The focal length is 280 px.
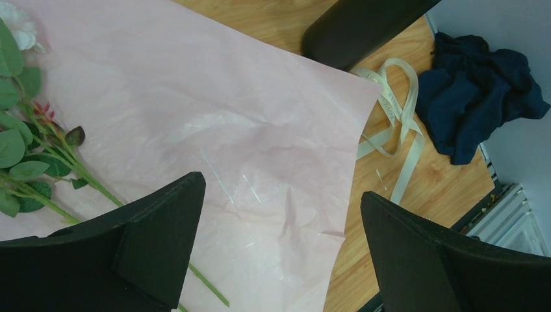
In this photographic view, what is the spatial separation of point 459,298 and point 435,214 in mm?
557

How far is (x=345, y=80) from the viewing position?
17.30 inches

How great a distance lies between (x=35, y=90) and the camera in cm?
30.8

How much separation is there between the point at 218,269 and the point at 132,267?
0.323 m

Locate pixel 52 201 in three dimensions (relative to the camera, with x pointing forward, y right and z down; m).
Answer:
(0.318, -0.262, 0.049)

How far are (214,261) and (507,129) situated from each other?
0.701m

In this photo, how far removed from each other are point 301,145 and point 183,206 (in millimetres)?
332

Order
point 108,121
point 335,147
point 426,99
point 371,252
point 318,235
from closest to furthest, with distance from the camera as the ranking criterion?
point 371,252 < point 108,121 < point 318,235 < point 335,147 < point 426,99

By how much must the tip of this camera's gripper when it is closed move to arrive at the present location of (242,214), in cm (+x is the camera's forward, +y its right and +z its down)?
(24.7, -5.4, 6.0)

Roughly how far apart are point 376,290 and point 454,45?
1.685ft

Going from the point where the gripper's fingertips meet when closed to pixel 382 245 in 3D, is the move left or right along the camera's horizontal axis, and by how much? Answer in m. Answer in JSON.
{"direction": "right", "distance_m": 0.043}

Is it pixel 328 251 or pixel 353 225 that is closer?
pixel 328 251

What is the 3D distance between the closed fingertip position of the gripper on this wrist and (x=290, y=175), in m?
0.275

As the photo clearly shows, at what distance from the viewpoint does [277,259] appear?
0.411 metres

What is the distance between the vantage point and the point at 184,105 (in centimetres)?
38.7

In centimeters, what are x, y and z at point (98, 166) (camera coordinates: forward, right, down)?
(33.9, -22.2, 0.9)

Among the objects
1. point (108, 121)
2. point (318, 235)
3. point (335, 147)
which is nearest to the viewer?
point (108, 121)

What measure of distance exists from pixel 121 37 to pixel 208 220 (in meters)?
0.268

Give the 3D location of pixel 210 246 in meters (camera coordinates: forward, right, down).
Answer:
(0.379, -0.095, 0.119)

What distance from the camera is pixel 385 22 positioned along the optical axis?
34.1 cm

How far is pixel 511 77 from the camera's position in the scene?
52.5 cm

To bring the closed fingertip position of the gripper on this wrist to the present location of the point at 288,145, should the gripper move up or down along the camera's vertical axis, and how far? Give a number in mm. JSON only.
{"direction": "up", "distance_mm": 40}

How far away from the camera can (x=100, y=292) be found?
6.8 centimetres

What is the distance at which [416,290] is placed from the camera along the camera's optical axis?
0.087 meters

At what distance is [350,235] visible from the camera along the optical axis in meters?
0.469

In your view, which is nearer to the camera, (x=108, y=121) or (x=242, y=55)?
(x=108, y=121)

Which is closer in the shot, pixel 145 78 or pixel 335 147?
pixel 145 78
